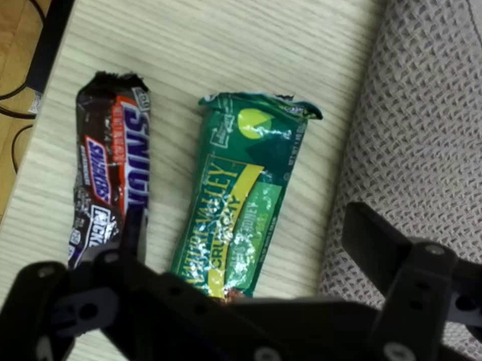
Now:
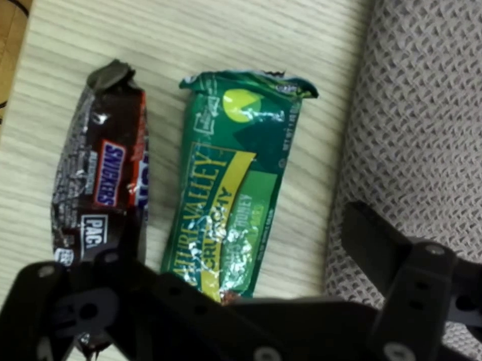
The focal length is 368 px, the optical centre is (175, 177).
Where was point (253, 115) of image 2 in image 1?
[263, 132]
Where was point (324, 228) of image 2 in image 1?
[321, 235]
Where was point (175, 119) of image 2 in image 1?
[192, 131]
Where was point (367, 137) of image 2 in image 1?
[362, 157]
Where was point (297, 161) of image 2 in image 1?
[300, 174]
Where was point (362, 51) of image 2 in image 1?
[363, 79]
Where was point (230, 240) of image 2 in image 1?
[236, 242]
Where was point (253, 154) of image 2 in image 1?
[261, 167]
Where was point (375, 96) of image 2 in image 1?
[371, 120]
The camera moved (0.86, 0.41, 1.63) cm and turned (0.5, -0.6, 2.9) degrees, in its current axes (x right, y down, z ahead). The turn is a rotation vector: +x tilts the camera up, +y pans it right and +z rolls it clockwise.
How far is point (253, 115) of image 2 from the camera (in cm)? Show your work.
Same point in image 1: (263, 132)
Lens distortion: small
With the camera's turn undone = (263, 132) rotated by (-0.5, 0.6, -2.9) degrees = (265, 131)
Shift in y = 131 − 115 = 16 px
Pixels from centre = 131 − 177 = -46 px
Depth = (focal length × move down − pixels from centre × move ahead) ÷ shift = (368 × 0.41 − (-46) × 1.63) ÷ 16 = (150.88 − (-74.98)) ÷ 16 = 225.86 ÷ 16 = 14.1 cm
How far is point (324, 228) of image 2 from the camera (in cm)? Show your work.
Same point in image 1: (321, 235)
Lens distortion: small
With the camera's turn undone = (321, 235) rotated by (-0.5, 0.6, -2.9) degrees = (329, 231)
Shift in x = 329 − 324 = 5 px, too small to triangulate
Depth by eye ≈ 17.4 cm
